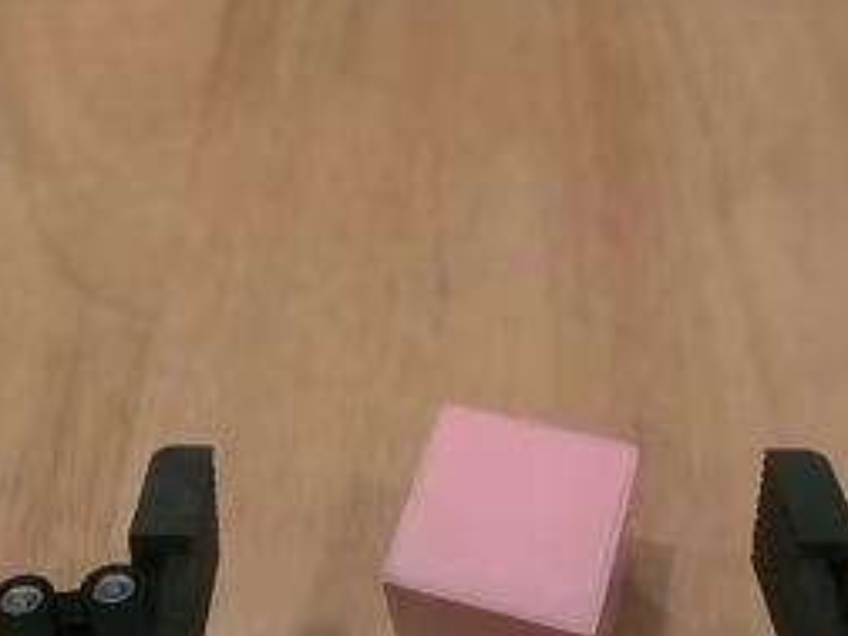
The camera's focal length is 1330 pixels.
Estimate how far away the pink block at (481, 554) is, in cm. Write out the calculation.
True span ~ 3.1 cm
Edges: (395, 536), (618, 584)
Span in pixels = sqrt((618 - 395)**2 + (584 - 536)**2) = 228 px
Distance = focal length * true span / span in pixels = 1330 * 3.1 / 228 = 18.1 cm
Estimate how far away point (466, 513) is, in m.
0.188
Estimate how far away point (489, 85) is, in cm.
29.6
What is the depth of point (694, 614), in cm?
20.5
